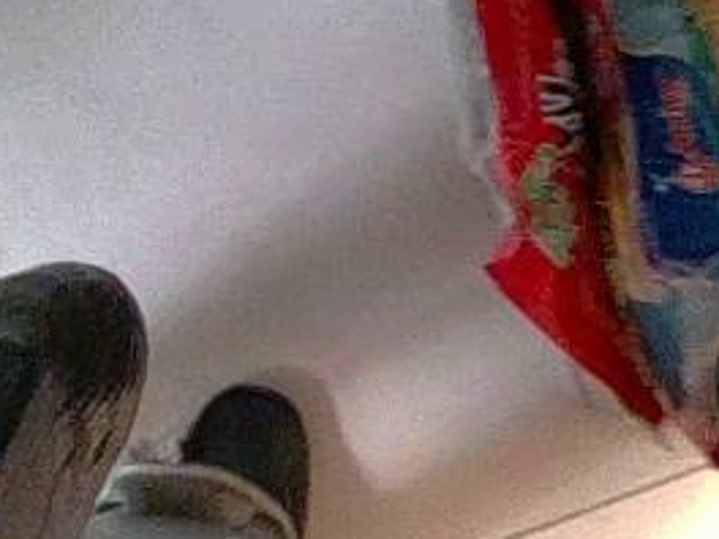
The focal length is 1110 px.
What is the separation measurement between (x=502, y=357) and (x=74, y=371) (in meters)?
0.57

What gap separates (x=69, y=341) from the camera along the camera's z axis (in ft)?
0.27

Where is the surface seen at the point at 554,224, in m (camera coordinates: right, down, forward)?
(0.068, -0.016, 0.385)

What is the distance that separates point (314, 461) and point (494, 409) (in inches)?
4.35

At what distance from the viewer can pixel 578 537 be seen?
2.164ft

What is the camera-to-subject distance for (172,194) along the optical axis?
647 millimetres

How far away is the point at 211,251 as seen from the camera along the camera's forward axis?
0.65m

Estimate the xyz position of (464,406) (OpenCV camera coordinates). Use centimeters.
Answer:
(6.1, 8.0, 65.2)

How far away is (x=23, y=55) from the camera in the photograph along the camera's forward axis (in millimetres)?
647

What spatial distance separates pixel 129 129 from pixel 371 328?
18.4 cm

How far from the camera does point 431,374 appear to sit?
65.0cm

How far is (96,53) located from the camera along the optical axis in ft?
2.12

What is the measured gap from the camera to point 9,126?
2.126 ft

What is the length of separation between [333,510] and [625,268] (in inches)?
12.63

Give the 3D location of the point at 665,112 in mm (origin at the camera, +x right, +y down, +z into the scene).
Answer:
(103, -53, 370)

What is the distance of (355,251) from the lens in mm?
645
